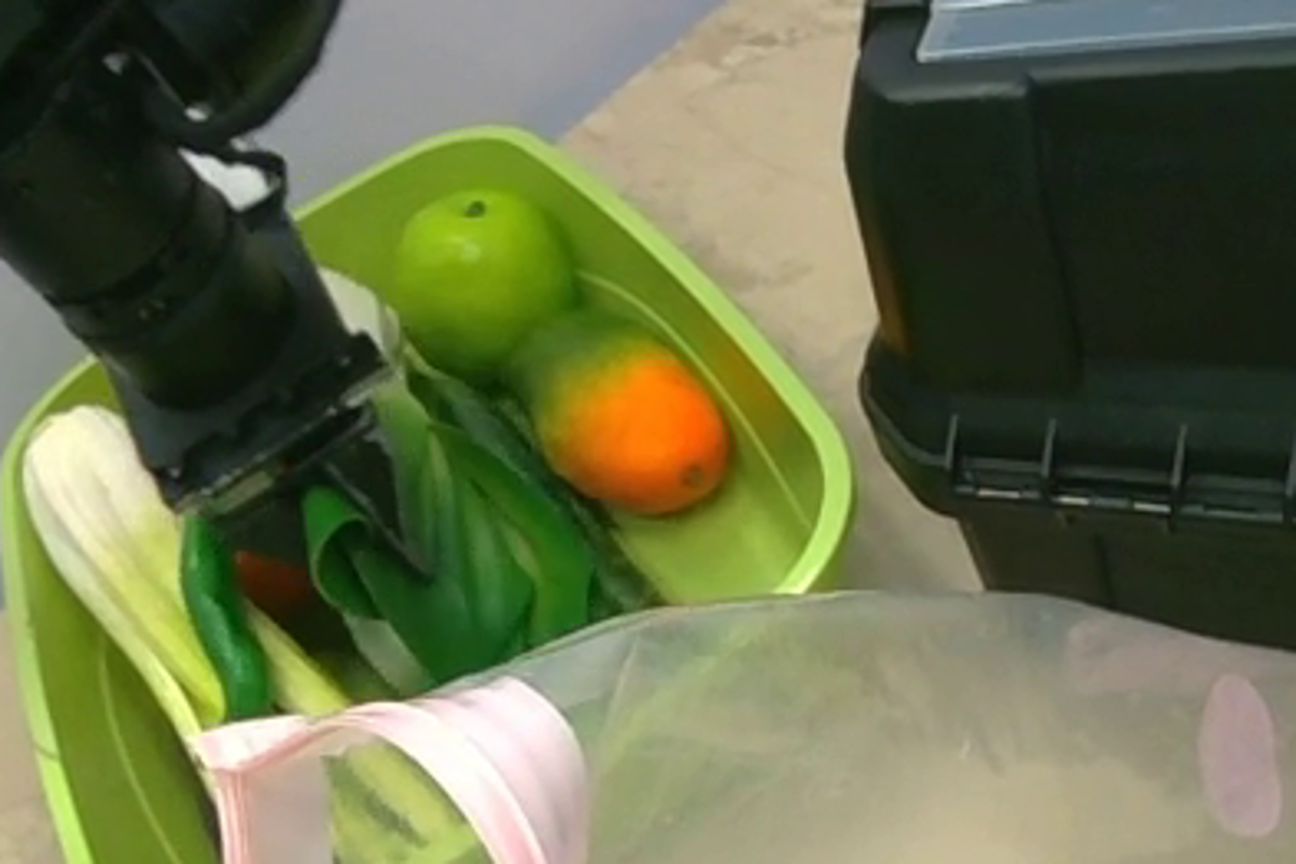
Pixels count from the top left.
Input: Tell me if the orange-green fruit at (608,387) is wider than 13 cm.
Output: nope
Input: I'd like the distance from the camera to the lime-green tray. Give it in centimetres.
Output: ~52 cm
